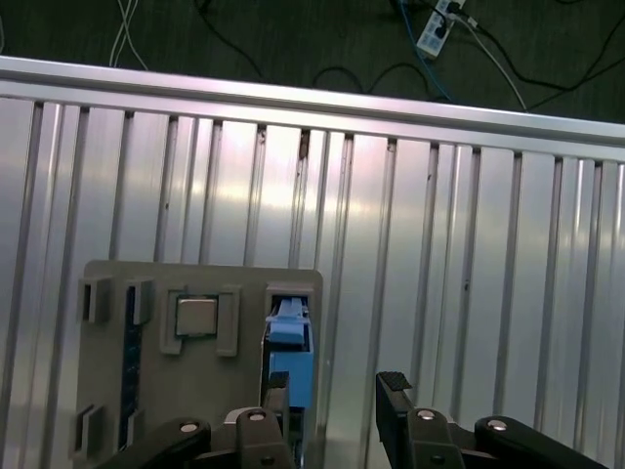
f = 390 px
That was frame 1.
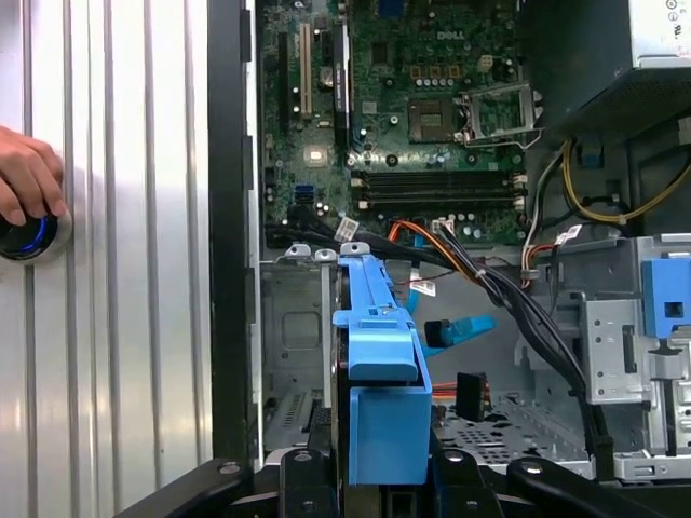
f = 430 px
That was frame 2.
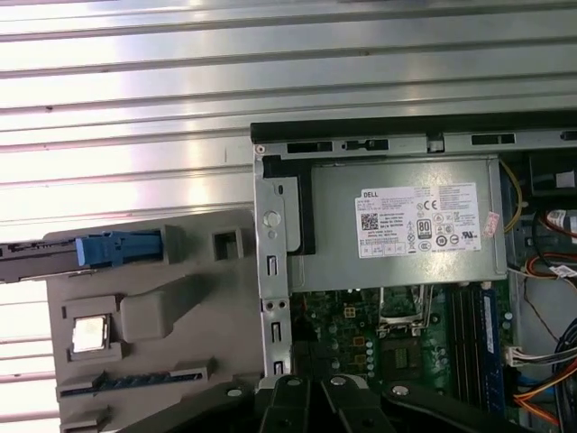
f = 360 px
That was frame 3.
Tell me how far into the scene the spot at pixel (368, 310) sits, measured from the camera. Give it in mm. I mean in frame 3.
358
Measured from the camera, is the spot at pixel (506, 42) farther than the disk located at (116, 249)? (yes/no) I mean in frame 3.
yes
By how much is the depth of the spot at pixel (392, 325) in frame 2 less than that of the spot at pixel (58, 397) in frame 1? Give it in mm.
220
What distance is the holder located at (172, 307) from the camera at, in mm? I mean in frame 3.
254
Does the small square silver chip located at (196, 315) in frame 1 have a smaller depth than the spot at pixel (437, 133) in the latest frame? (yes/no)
no
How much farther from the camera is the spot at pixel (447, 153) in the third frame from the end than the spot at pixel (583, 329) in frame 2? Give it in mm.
104
